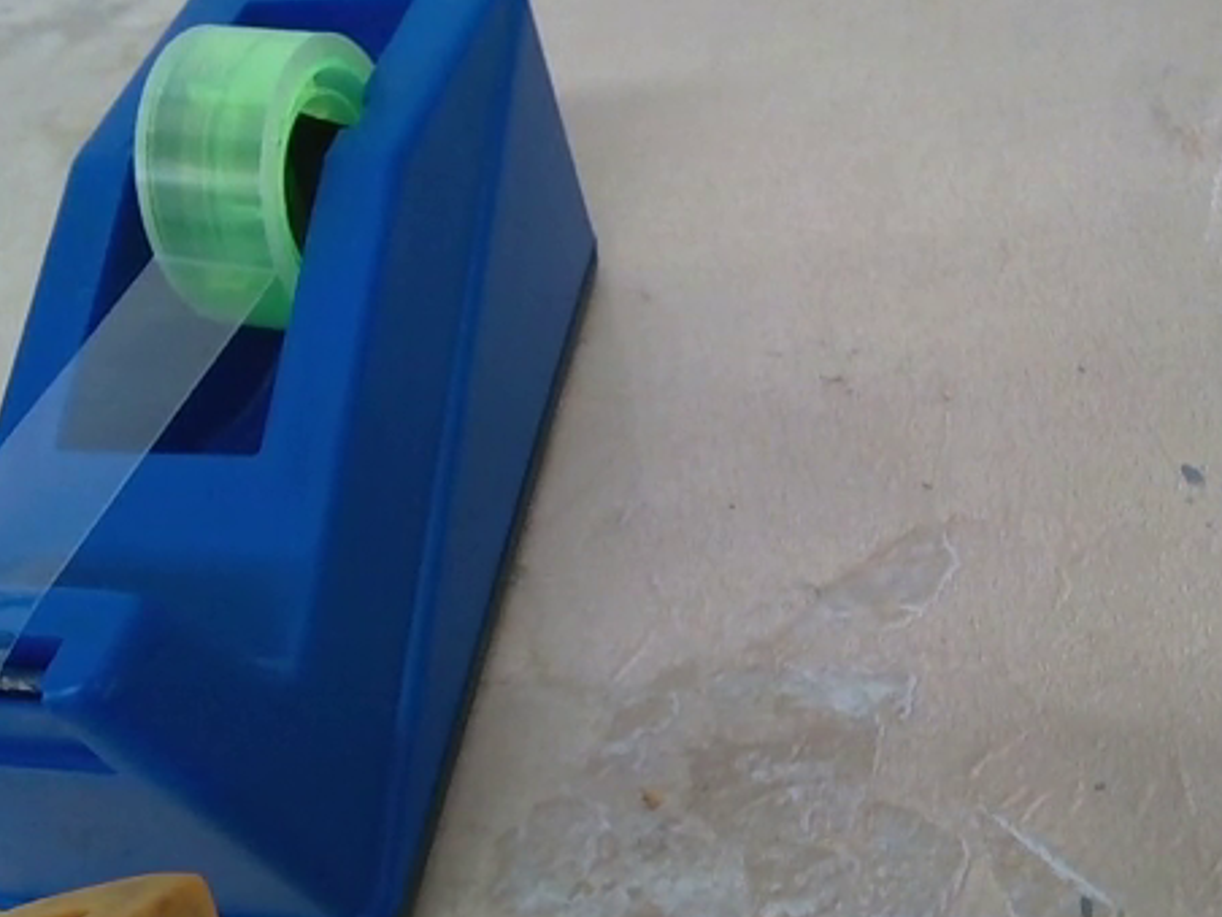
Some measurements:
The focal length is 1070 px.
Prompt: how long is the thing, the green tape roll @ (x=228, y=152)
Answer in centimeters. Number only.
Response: 4

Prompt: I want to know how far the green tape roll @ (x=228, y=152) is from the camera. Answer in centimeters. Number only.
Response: 14

